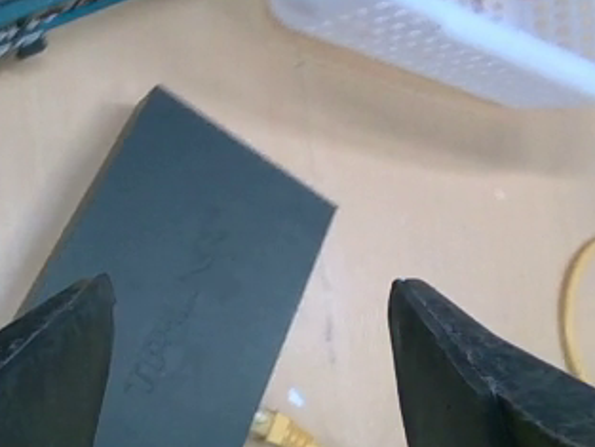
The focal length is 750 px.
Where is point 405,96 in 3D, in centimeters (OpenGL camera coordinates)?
(6.1, 7.2, -42.2)

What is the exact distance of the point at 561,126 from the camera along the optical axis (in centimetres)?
50.2

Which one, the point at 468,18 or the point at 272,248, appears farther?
the point at 272,248

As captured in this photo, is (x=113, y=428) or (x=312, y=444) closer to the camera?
(x=113, y=428)

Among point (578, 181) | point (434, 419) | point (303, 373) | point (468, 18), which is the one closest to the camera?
point (434, 419)

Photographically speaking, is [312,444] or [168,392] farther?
[312,444]

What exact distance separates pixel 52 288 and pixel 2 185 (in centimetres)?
5.1

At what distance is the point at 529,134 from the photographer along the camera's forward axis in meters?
0.48

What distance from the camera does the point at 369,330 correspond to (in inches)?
14.75

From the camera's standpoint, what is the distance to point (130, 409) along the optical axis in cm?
27.4

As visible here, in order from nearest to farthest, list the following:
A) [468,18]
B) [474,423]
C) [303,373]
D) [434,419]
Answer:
[474,423] < [434,419] < [468,18] < [303,373]

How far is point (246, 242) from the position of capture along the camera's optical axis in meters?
0.32

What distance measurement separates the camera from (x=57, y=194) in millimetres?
298

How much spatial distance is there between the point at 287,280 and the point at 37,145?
0.390 feet

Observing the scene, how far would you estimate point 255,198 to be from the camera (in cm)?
32.4

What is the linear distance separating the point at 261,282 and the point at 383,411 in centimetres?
10.3

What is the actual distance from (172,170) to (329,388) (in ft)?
0.43

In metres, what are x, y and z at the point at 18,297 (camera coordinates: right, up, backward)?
(-0.107, -0.028, -0.281)

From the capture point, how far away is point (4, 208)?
0.28m

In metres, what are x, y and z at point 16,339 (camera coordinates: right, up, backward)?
(-0.041, -0.017, -0.107)

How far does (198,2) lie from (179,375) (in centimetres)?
17.8

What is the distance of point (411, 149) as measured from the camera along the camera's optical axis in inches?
16.37

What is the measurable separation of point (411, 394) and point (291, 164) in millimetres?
240
